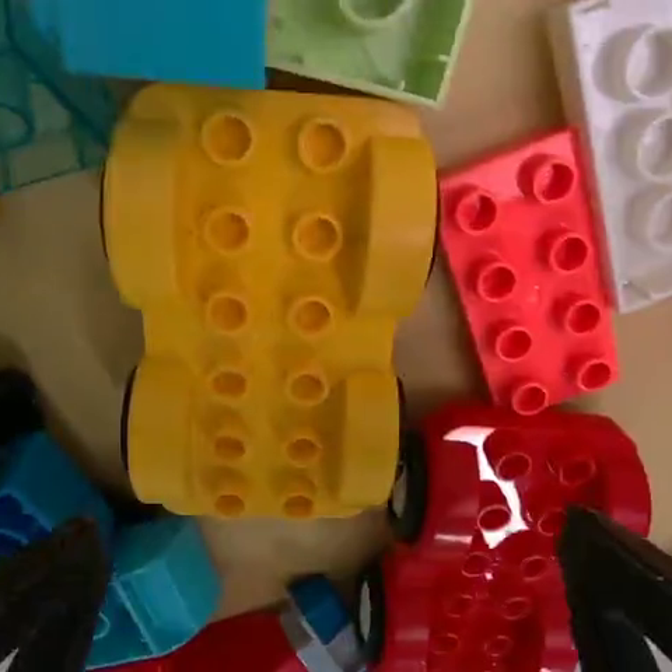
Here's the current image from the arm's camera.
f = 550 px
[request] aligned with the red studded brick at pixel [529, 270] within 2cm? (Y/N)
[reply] N
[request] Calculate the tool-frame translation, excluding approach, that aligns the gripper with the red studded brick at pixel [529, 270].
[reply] right by 44mm, then up by 33mm
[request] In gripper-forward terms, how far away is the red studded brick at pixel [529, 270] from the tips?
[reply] 47mm
